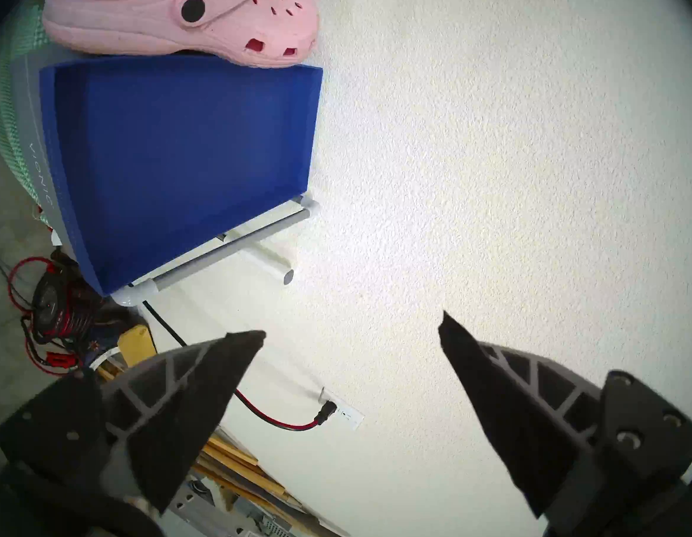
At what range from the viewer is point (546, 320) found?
348mm

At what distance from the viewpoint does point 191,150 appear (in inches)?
9.66

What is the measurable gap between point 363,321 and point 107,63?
1.542 ft

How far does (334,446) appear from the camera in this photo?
29.55 inches

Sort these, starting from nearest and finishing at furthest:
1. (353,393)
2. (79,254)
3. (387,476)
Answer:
(79,254)
(353,393)
(387,476)

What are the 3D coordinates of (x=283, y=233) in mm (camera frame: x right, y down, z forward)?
(-116, -64, 525)

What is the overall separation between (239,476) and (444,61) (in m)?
1.596

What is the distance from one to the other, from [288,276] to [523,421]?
0.481 m

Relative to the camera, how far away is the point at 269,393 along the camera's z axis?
811 millimetres

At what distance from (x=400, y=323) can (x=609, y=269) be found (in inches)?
11.70

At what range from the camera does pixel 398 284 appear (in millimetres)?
444

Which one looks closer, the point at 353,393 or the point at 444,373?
the point at 444,373

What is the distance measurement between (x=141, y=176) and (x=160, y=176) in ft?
0.060

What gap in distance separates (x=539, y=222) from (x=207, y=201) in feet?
1.222

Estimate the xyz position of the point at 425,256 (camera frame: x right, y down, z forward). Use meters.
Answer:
(0.113, -0.017, 0.402)

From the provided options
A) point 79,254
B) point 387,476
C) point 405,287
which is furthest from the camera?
point 387,476

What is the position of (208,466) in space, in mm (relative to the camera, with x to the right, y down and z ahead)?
(-652, 939, 1236)

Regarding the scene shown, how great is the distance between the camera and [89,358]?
3.402ft

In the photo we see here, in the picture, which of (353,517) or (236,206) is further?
(353,517)

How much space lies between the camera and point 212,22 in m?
0.155

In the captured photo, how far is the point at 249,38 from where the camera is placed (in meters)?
0.184

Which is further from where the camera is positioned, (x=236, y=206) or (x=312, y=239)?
(x=312, y=239)

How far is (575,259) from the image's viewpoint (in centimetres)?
30.4
